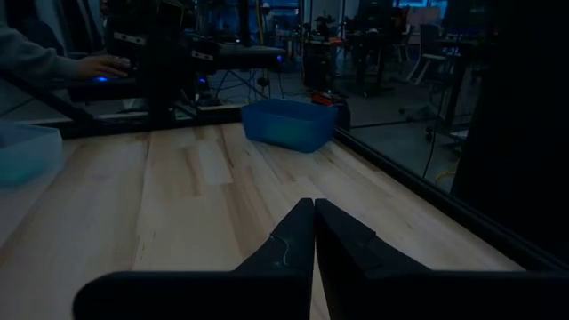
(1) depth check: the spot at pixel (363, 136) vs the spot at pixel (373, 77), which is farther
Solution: spot at pixel (373, 77)
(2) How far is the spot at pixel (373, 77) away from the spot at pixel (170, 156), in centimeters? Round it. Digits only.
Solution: 477
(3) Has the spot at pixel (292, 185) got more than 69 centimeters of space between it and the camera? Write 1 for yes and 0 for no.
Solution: 0
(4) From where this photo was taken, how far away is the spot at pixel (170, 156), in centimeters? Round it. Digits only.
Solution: 55
